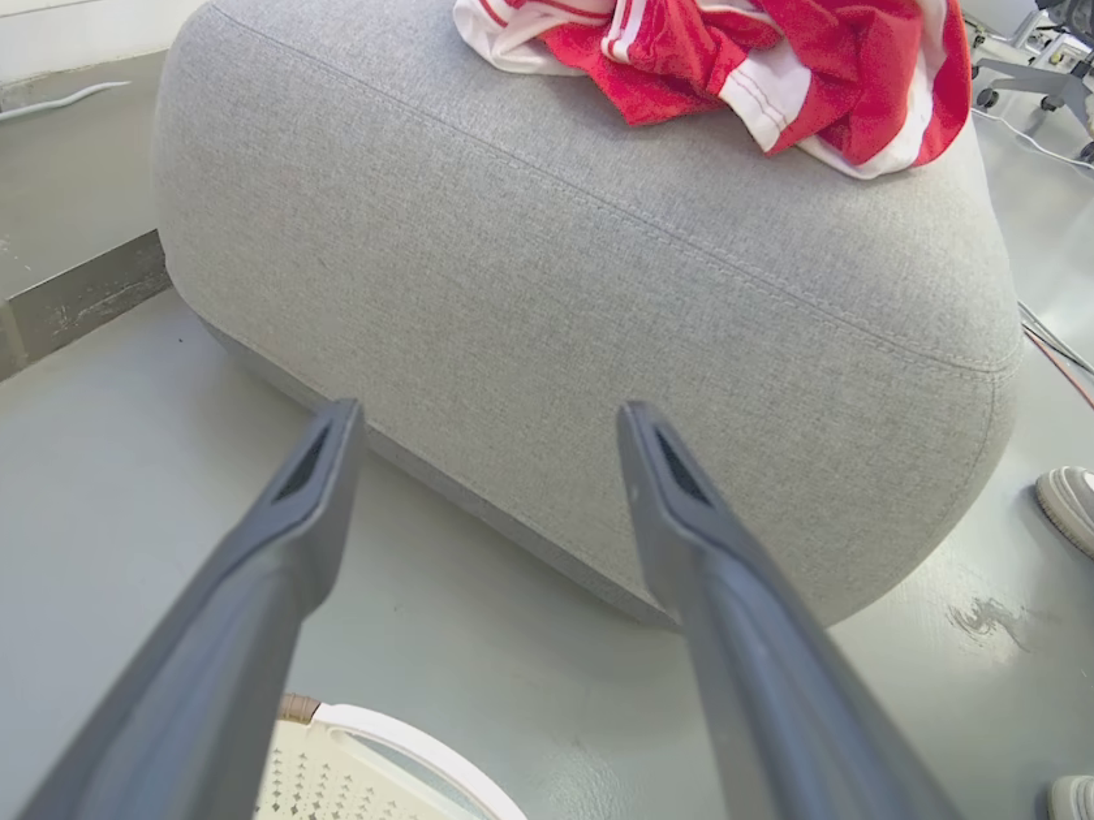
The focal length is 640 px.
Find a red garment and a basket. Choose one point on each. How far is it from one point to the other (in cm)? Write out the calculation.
Red garment: pixel (800, 30), depth ≈ 31.6 cm
Basket: pixel (383, 805), depth ≈ 30.9 cm
Gap across the image ≈ 44.3 cm
Depth gap = 31.6 - 30.9 = 0.7 cm
Total distance = √(gap across the image² + depth gap²) = √(44.3² + 0.7²) = 44.3 cm
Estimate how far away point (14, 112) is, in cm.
66.8
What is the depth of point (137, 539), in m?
0.46
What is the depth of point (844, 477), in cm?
30.3
